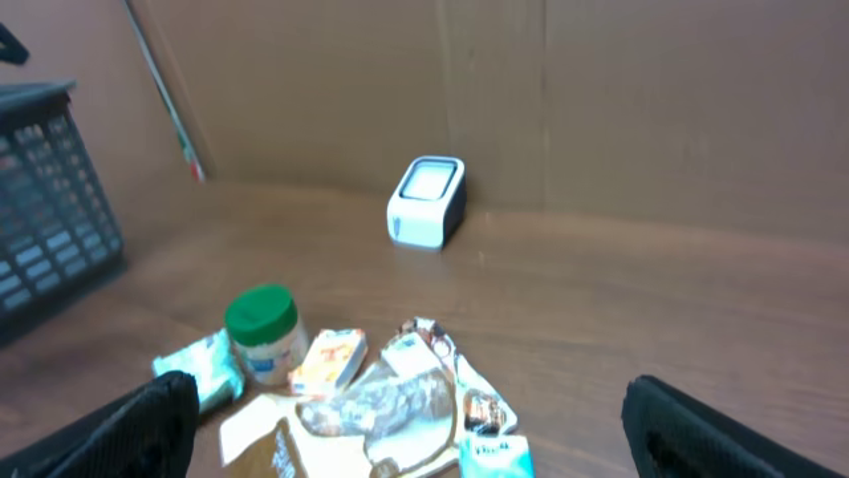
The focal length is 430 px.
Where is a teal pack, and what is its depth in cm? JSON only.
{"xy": [494, 456], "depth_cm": 31.7}
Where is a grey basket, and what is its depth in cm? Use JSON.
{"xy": [60, 234], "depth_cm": 58.7}
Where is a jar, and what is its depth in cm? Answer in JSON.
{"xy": [263, 323], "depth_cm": 39.7}
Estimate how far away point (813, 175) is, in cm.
49.0
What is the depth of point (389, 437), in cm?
35.5
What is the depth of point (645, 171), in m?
0.570
